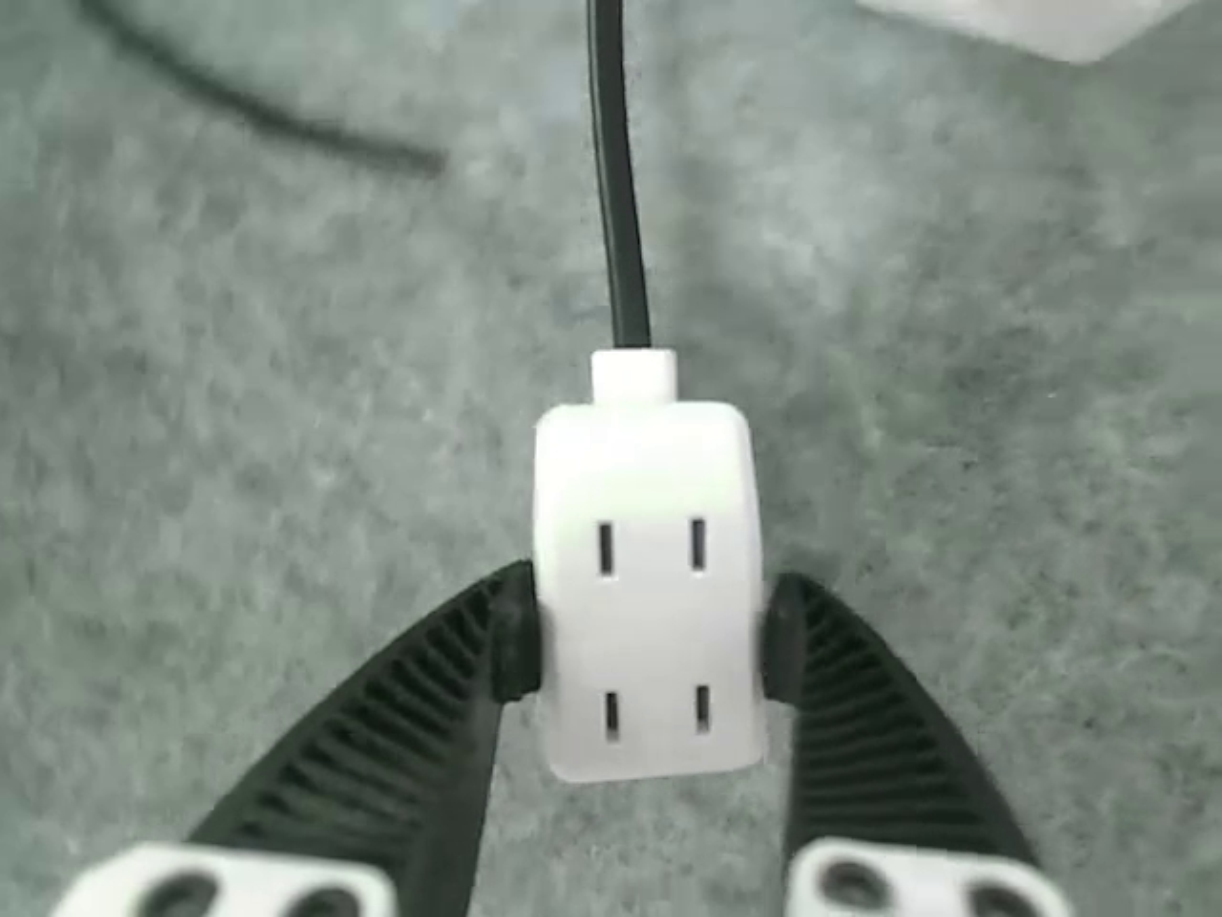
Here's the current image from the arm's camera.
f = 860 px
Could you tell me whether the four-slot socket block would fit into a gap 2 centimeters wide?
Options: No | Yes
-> No
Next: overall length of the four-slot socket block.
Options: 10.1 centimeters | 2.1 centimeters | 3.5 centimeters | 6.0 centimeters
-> 6.0 centimeters
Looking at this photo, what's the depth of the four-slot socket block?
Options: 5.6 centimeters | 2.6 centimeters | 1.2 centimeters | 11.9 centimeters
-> 11.9 centimeters
